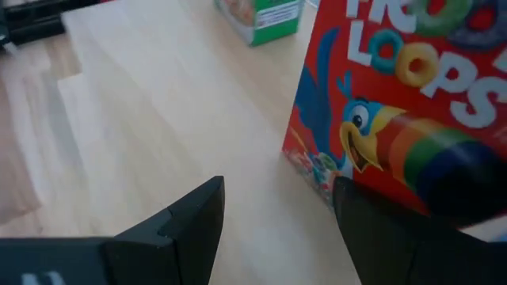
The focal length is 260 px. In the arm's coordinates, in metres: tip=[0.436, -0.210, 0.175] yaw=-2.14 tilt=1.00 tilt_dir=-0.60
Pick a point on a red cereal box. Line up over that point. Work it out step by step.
Red cereal box: pixel (397, 127)
Where the gripper would land: (275, 212)
Error right in the image ≈ 0.029 m
Error up in the image ≈ -0.002 m
Image right, in the arm's axes = (cos(yaw), sin(yaw)) = (cos(-2.14), sin(-2.14)) = (-0.539, -0.842)
Image up, in the arm's axes = (-sin(yaw), cos(yaw)) = (0.842, -0.539)
Move = error right · image right + error up · image up = 0.029 · (-0.539, -0.842) + (-0.002) · (0.842, -0.539) = (-0.017, -0.023) m
Target = tip + move = (0.436, -0.210) + (-0.017, -0.023) = (0.419, -0.233) m
Length of the move = √((-0.017)² + (-0.023)²) = 0.029 m
Already lined up (within 0.02 m)? 0.029 ≥ 0.02, so no
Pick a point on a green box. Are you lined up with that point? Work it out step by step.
Green box: pixel (263, 19)
Where the gripper would land: (275, 212)
Error right in the image ≈ -0.006 m
Error up in the image ≈ 0.129 m
Image right, in the arm's axes = (cos(yaw), sin(yaw)) = (cos(-2.14), sin(-2.14)) = (-0.539, -0.842)
Image up, in the arm's axes = (-sin(yaw), cos(yaw)) = (0.842, -0.539)
Move = error right · image right + error up · image up = -0.006 · (-0.539, -0.842) + 0.129 · (0.842, -0.539) = (0.112, -0.064) m
Target = tip + move = (0.436, -0.210) + (0.112, -0.064) = (0.548, -0.274) m
Length of the move = √(0.112² + (-0.064)²) = 0.129 m
Lined up (within 0.02 m)? 0.129 ≥ 0.02, so no
